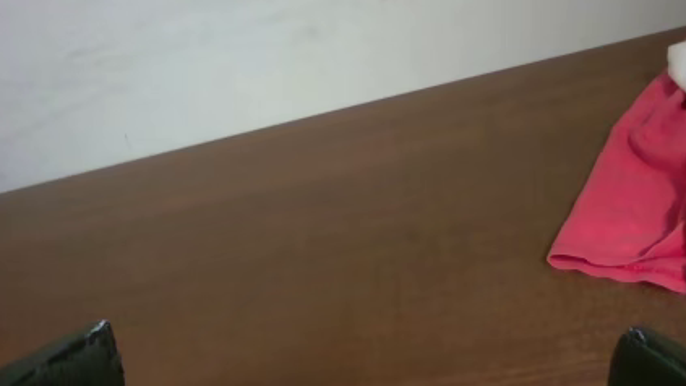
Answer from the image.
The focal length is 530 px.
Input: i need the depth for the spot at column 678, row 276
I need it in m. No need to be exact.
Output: Approx. 0.29 m.
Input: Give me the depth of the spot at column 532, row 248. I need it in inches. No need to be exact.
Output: Approx. 14 in.
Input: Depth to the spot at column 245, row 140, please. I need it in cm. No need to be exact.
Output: Approx. 64 cm.
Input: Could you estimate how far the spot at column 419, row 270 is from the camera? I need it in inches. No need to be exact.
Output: Approx. 14 in.
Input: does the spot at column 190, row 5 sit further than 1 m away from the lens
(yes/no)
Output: No.
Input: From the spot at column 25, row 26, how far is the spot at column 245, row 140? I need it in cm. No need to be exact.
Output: Approx. 28 cm.
